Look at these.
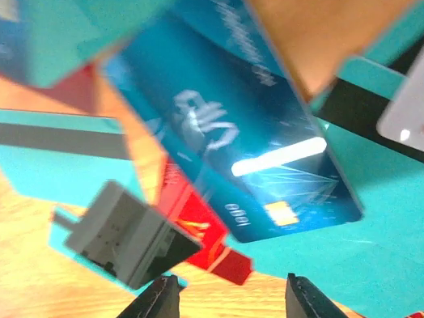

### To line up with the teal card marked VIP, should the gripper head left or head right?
Left

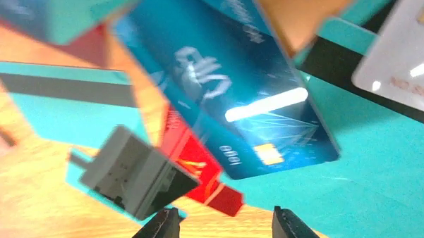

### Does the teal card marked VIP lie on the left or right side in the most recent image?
Left

